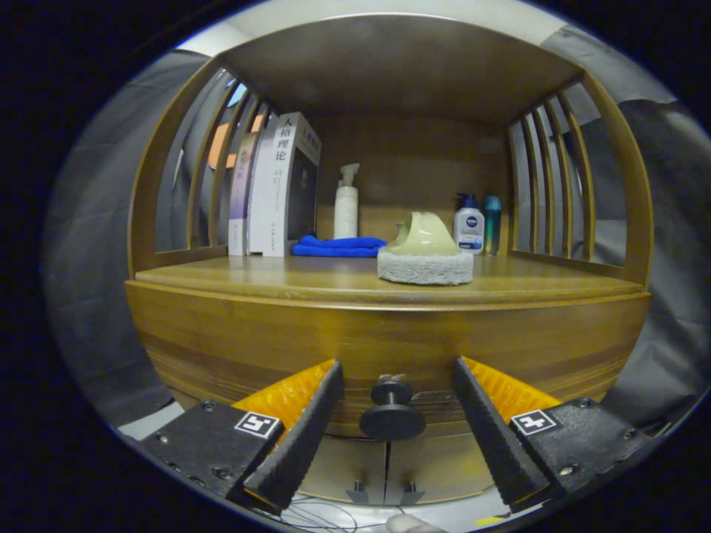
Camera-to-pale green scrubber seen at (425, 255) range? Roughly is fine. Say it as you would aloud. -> sixteen centimetres
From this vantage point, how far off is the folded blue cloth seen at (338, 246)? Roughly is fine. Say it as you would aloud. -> thirty-five centimetres
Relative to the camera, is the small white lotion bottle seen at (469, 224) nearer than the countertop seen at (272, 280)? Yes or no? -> no
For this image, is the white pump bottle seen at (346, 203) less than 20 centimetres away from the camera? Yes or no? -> no
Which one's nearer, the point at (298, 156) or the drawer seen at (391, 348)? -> the drawer seen at (391, 348)
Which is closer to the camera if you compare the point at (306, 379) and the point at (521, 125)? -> the point at (306, 379)
